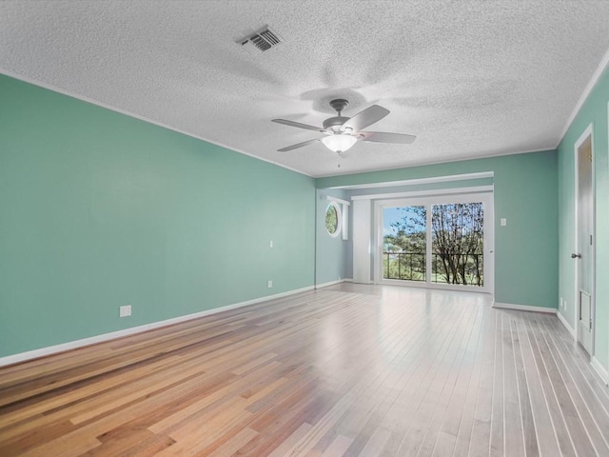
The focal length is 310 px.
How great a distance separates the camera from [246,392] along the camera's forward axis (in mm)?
2191

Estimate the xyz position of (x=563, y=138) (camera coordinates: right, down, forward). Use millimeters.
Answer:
(3438, -1192, 4094)

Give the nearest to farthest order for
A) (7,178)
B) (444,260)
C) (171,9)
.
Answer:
(171,9) → (7,178) → (444,260)

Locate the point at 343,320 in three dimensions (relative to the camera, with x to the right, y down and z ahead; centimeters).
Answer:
(53, 124, 418)

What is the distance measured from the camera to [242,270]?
4953 mm

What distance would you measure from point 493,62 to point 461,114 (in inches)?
41.7

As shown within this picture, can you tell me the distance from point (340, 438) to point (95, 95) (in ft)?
11.8

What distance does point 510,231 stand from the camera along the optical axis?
16.2ft

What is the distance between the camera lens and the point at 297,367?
2.64 metres

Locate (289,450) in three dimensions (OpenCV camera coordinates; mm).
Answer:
(-76, 1144, 1590)

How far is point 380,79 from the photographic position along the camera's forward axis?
2.63 meters

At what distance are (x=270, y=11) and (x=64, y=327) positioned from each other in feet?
10.7

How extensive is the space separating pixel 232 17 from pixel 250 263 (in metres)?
3.73

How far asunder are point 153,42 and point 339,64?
135 centimetres

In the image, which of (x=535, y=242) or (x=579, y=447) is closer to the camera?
(x=579, y=447)

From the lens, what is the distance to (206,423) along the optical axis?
6.00 feet

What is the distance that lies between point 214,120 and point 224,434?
10.4 ft

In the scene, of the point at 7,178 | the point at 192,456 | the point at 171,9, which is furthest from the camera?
the point at 7,178

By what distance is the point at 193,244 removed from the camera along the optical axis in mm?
4188

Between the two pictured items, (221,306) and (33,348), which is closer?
(33,348)

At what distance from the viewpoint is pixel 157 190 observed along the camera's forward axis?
12.4ft

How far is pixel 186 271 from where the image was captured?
13.4ft
